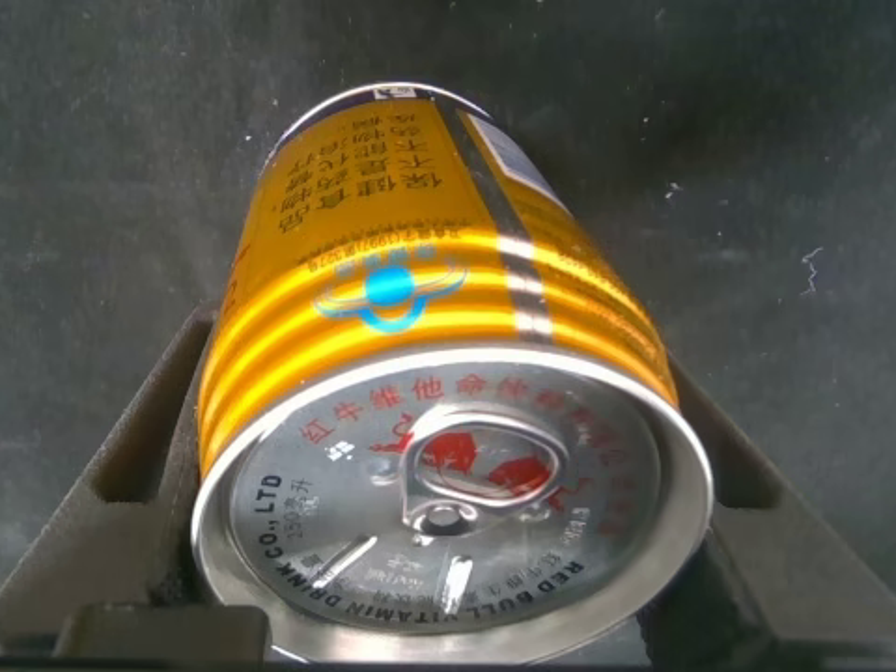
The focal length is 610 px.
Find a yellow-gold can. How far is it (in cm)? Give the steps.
Pixel: (458, 493)
Endpoints: (204, 370), (671, 376)
Size in the image = √((671 - 204)² + (376 - 370)²) = 467 px
True size ≈ 5.7 cm
Depth = focal length · true size / size in the image = 610 · 5.7 / 467 = 7.4 cm
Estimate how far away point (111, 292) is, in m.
0.140
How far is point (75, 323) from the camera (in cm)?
14.6
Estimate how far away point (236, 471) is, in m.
0.071
